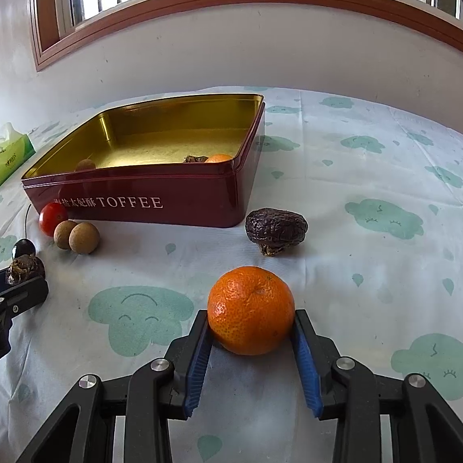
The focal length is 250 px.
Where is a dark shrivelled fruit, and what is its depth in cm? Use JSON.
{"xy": [277, 230], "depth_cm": 13.8}
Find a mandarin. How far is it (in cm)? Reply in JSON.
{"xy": [251, 309], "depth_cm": 10.0}
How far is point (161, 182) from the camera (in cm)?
14.7
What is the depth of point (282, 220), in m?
0.138
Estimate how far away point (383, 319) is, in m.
0.126
